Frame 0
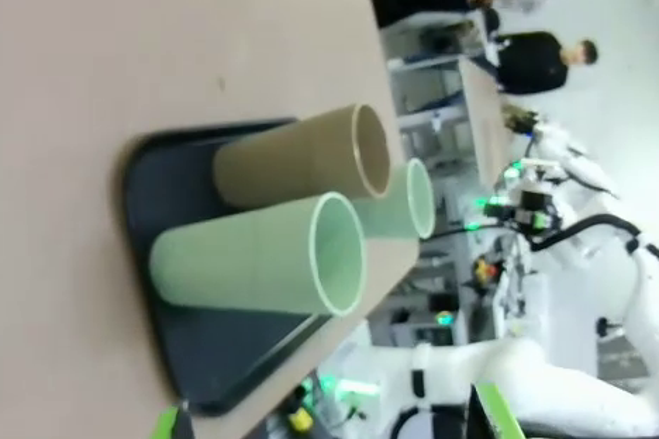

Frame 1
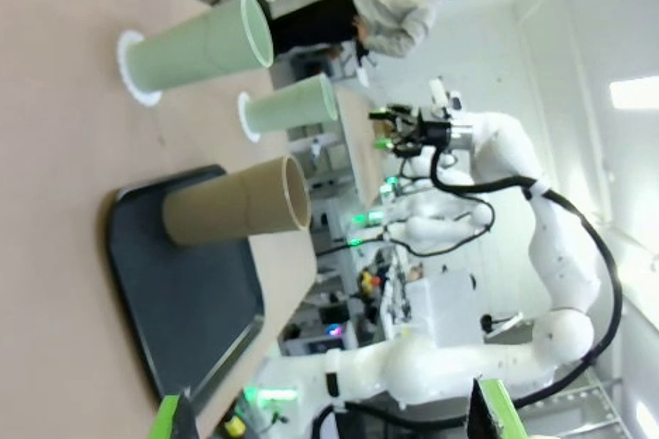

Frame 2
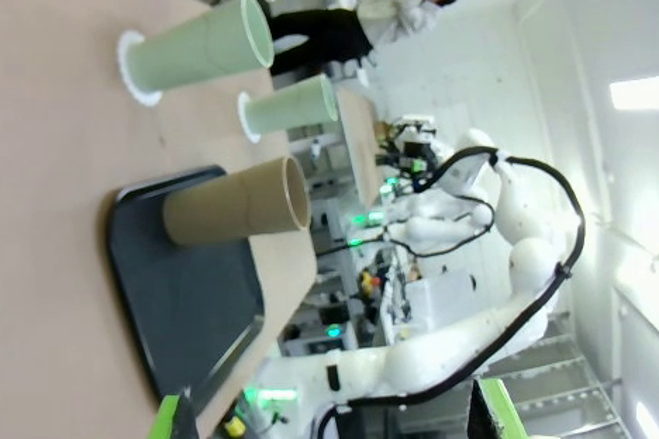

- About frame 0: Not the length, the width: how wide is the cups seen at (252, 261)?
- Maybe 2.9 inches.
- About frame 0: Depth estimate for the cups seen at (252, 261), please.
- I'd say 13.9 inches.
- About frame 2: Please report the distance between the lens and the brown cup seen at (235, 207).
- 21.9 inches or so.
